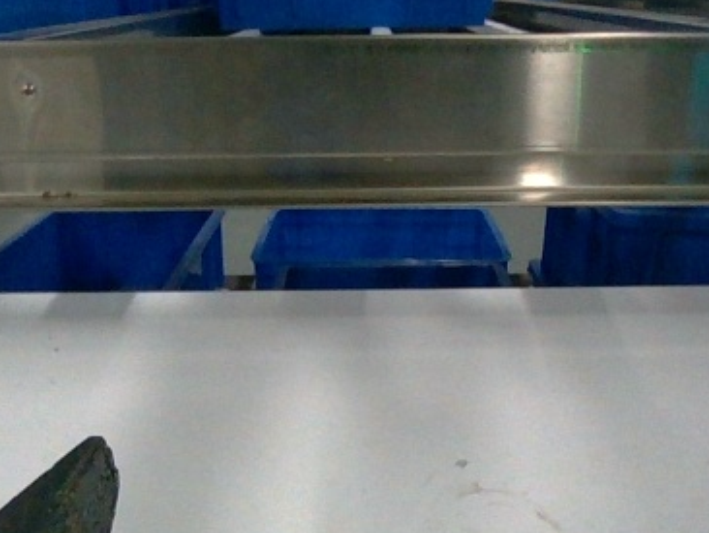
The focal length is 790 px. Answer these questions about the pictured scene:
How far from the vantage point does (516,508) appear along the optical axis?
365mm

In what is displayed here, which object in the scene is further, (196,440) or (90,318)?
(90,318)

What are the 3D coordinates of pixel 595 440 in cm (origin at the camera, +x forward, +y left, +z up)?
(40.7, -12.7, -9.2)

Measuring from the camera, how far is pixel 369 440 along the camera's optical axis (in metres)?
0.41

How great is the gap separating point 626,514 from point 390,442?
0.398ft

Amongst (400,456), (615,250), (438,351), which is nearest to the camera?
(400,456)

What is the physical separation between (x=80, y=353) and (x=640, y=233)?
57.5 centimetres

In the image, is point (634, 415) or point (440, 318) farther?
point (440, 318)

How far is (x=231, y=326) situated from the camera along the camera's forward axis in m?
0.51

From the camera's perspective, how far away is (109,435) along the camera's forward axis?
41.9cm

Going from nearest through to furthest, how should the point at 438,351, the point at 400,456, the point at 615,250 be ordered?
the point at 400,456 → the point at 438,351 → the point at 615,250

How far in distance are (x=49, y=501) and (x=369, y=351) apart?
403 mm

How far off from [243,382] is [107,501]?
36.2cm

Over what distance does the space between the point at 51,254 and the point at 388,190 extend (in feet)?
3.77

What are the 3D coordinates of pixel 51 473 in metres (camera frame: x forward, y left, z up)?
(0.089, 0.034, -0.024)

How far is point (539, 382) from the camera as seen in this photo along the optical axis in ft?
1.48

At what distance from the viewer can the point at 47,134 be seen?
0.46m

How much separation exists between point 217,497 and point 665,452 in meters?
0.23

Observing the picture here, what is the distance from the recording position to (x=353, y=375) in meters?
0.46

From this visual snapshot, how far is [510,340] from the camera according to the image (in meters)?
0.49

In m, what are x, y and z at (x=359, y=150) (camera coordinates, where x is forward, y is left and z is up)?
(0.461, -0.003, 0.068)

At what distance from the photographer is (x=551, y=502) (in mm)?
368

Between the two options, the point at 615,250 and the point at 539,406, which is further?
the point at 615,250
